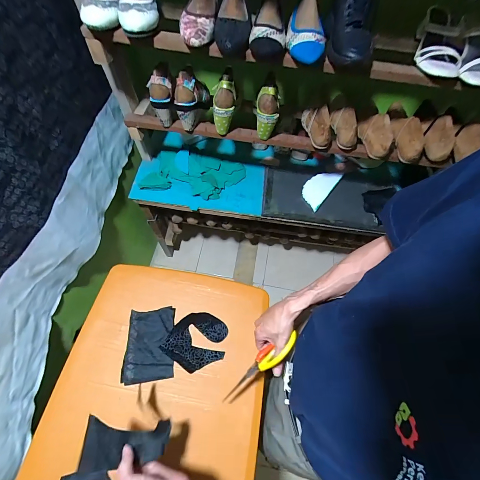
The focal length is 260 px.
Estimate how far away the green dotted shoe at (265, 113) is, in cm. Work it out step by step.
Edges: (267, 85), (267, 140)
Physical size across the view ~ 15.7 cm
Size in the image = 140 - 85 = 55 px
Distance from the camera = focal length * physical size / size in the image = 260 * 15.7 / 55 = 74.2 cm
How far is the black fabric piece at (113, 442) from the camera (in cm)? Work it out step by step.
Edges: (83, 443), (165, 448)
Physical size across the view ~ 13.8 cm
Size in the image = sqrt((165 - 83)**2 + (448 - 443)**2) = 82 px
Distance from the camera = focal length * physical size / size in the image = 260 * 13.8 / 82 = 43.8 cm
